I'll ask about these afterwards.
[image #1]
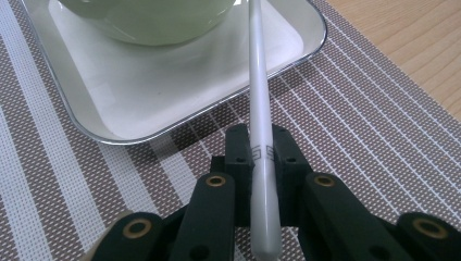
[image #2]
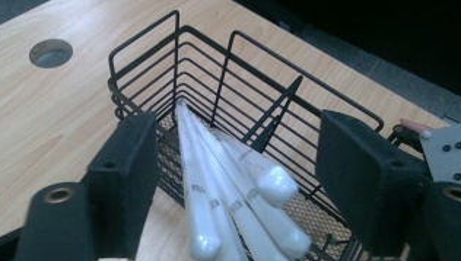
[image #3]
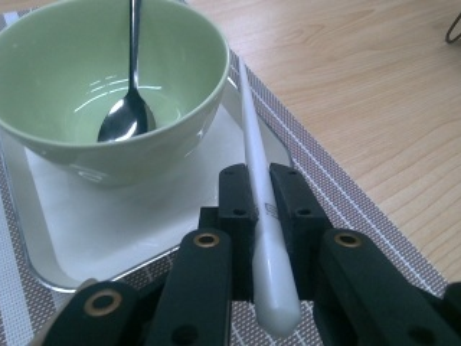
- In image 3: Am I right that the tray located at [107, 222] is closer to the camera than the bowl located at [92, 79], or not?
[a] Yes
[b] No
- [a]
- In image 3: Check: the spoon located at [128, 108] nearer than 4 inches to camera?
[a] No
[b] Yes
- [a]
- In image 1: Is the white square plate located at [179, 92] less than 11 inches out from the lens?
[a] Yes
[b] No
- [a]
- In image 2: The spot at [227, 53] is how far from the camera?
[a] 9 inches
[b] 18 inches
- [a]
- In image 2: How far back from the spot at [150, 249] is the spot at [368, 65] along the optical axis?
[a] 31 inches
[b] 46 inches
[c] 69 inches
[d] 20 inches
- [b]
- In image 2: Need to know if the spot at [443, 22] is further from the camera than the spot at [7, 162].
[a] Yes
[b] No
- [a]
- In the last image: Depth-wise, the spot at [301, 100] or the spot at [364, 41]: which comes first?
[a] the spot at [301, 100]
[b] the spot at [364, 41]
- [a]
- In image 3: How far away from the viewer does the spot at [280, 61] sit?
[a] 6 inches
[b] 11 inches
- [b]
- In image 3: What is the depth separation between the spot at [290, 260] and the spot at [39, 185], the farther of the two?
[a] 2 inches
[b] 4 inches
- [b]
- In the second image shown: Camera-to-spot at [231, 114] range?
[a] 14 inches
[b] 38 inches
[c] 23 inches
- [a]
